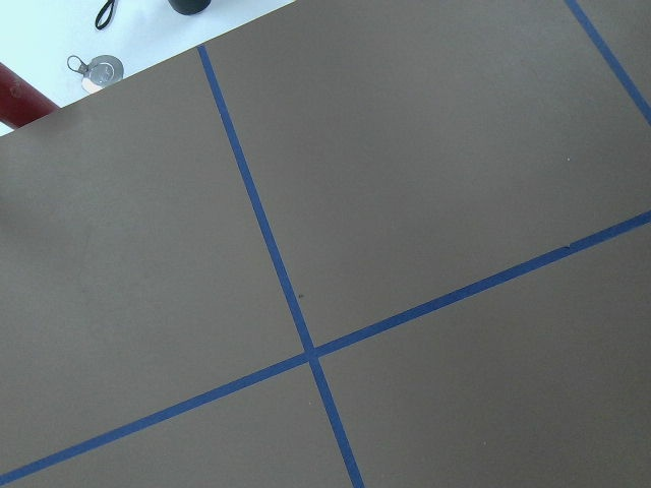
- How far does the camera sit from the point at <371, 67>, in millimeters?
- 539 mm
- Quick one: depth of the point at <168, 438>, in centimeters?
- 48 cm
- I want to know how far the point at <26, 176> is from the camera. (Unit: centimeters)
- 58 cm
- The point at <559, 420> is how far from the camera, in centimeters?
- 42 cm
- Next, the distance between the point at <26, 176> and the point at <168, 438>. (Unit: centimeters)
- 37 cm
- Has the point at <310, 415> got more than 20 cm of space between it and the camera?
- Yes
